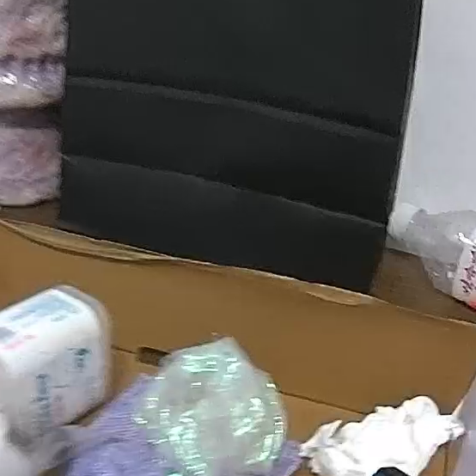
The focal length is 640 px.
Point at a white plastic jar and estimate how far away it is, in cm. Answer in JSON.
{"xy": [35, 355], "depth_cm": 27.9}
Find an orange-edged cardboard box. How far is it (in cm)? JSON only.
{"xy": [250, 295], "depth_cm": 32.9}
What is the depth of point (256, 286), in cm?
32.6
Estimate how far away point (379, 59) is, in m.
0.355
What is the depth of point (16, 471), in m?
0.246
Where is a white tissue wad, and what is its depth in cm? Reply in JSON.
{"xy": [379, 441], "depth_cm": 28.0}
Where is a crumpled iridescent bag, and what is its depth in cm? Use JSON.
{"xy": [216, 415], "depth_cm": 26.3}
